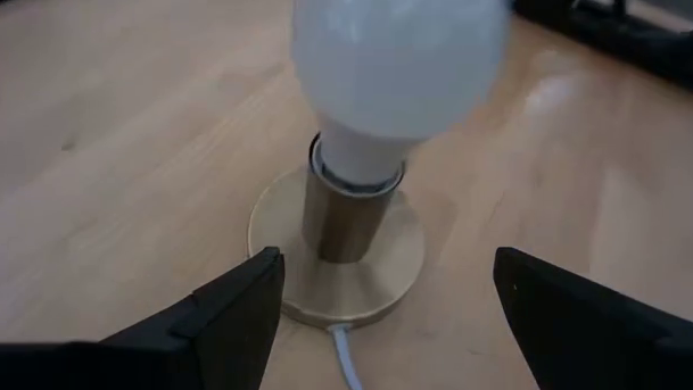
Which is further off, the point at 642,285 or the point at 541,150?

The point at 541,150.

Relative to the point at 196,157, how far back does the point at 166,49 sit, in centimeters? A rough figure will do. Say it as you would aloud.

Six centimetres.

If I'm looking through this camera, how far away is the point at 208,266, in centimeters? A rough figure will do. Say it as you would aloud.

Twenty centimetres.

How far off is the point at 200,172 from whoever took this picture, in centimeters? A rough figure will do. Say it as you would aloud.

Twenty-three centimetres.

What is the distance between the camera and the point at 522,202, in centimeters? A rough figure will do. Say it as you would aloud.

Twenty-six centimetres.

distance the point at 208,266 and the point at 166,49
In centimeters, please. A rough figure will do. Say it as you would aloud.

Twenty centimetres.

